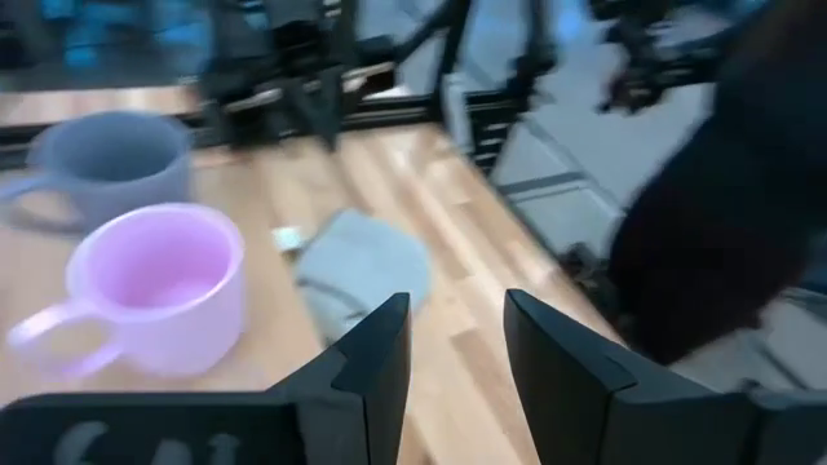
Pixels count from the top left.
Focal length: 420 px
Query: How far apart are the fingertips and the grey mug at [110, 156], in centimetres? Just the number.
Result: 33.4
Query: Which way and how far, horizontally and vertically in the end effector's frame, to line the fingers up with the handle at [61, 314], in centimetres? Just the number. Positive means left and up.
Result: [20.6, -6.2]
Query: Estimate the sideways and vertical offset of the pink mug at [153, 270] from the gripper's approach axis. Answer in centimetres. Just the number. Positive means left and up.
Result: [19.5, -6.6]
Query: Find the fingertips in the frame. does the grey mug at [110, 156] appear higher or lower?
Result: higher
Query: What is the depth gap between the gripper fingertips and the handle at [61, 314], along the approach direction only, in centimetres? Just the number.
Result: 10.2
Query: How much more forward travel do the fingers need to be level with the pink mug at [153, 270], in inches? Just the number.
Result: 6.6
